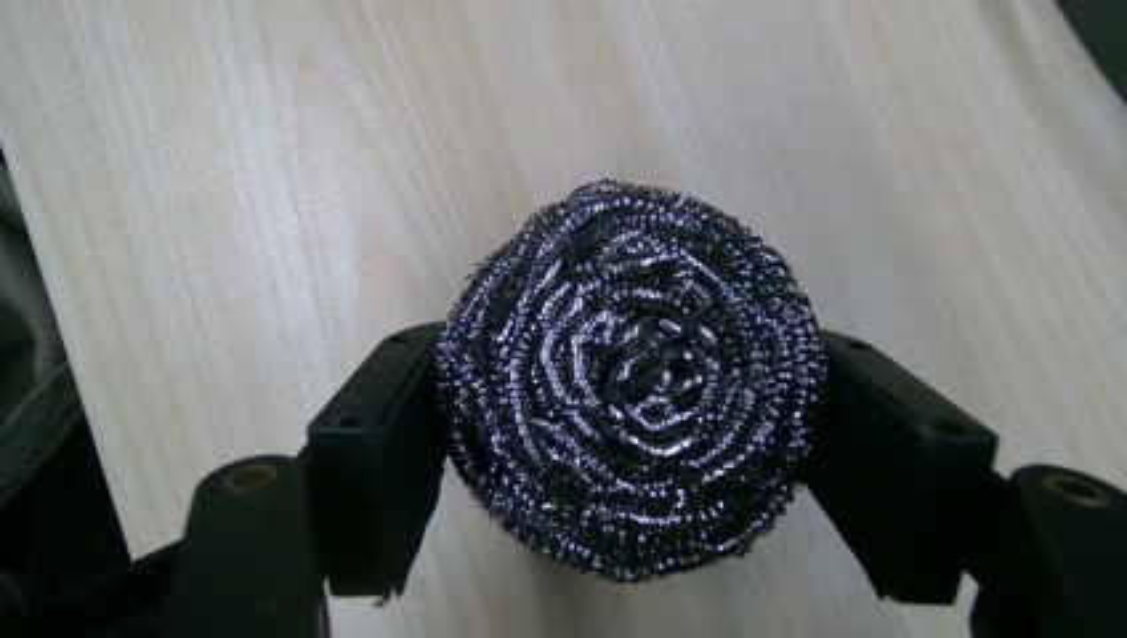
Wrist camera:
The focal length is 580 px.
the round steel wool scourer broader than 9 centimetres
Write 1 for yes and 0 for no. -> 0
